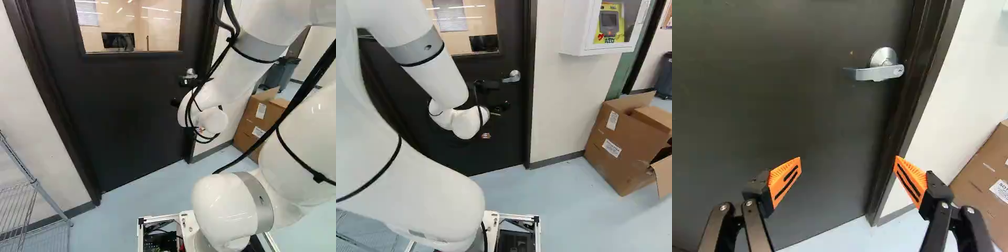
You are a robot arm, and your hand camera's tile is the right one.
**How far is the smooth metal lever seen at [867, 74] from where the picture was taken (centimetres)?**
Roughly 27.4 cm from the viewpoint.

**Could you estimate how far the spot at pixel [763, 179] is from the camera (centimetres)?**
Roughly 11.0 cm.

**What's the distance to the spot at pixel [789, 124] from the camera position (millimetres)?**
About 348 mm.

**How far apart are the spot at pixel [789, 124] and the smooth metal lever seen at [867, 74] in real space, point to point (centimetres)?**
Somewhere around 24.1 cm.

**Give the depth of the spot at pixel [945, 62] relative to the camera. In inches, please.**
I'd estimate 12.9 in.

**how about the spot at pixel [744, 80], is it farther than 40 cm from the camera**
no

